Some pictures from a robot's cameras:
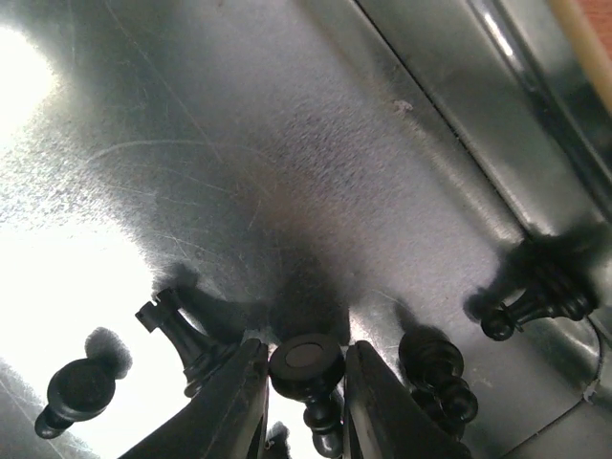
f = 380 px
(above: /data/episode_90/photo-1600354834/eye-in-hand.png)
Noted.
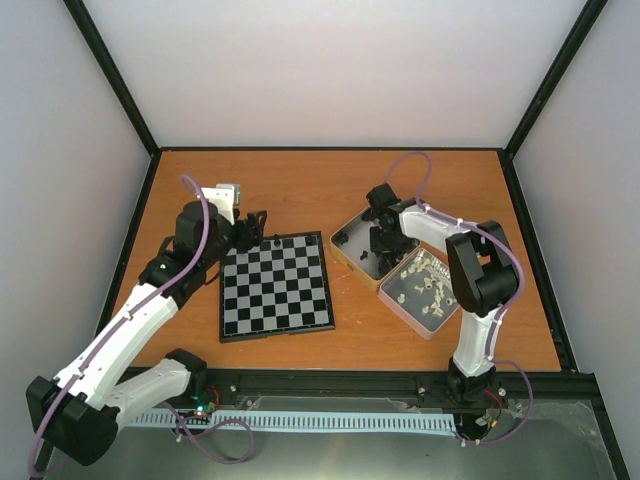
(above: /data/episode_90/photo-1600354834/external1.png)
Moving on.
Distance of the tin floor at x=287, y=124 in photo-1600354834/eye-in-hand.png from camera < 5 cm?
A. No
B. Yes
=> A
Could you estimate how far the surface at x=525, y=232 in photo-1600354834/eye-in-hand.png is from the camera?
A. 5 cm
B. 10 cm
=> B
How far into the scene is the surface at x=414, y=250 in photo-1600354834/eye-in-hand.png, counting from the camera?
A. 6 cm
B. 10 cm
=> B
